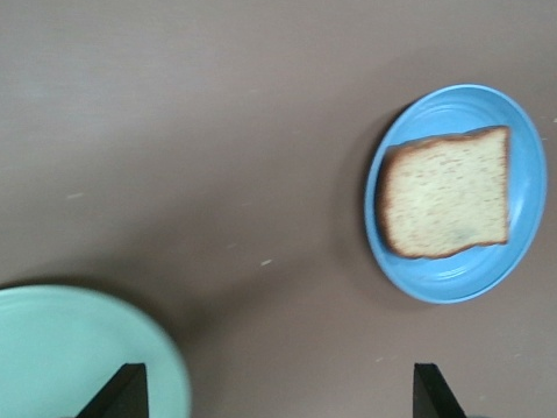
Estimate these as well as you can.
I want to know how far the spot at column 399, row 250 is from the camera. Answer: Estimated at 38.8 cm.
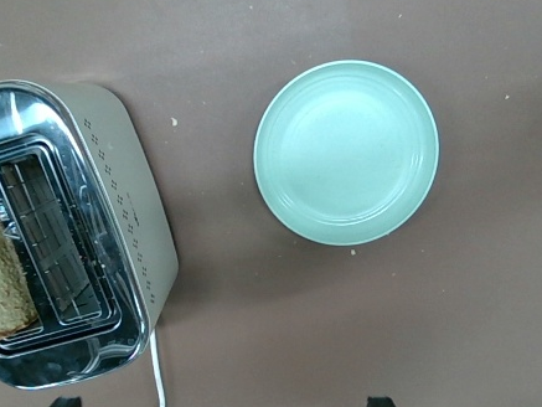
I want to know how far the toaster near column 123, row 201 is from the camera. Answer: Estimated at 40.5 cm.
